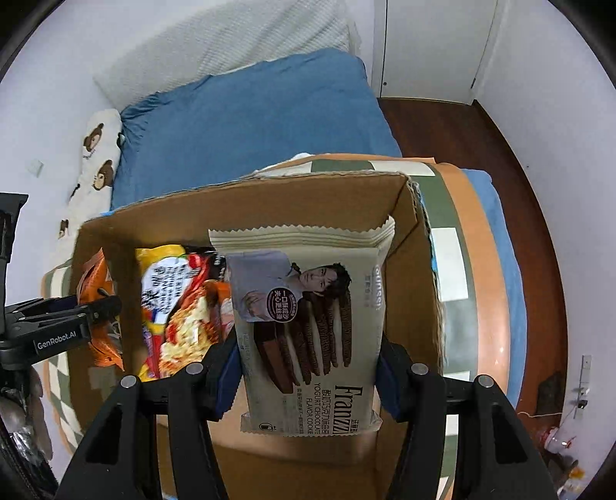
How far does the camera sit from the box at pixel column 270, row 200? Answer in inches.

About 6.1 in

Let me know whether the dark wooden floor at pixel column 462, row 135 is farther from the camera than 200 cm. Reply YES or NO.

NO

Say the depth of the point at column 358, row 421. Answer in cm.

About 9.3 cm

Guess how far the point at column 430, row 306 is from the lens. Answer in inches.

About 4.5 in

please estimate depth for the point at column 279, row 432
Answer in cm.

About 9.6 cm

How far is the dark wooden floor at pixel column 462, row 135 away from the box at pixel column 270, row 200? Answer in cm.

About 168.7 cm

